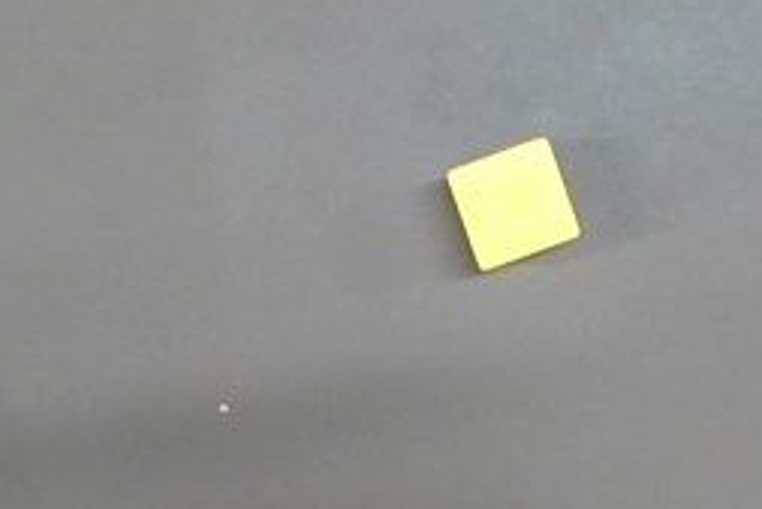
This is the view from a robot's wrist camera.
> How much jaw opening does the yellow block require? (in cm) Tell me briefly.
Probably around 4.9 centimeters.
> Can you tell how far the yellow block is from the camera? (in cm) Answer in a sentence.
It's 53.2 centimeters away.
